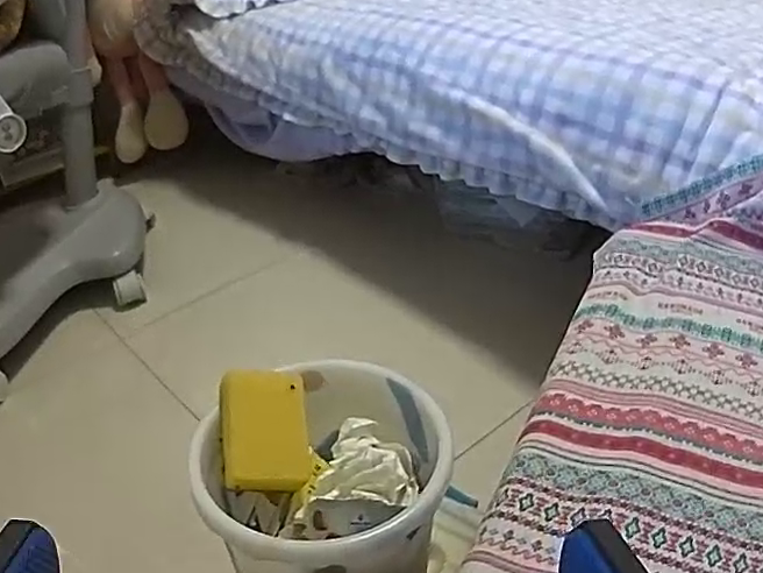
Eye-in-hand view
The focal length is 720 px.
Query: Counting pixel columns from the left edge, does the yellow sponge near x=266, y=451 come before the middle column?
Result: yes
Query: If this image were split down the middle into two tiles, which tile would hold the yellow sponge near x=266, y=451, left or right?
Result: left
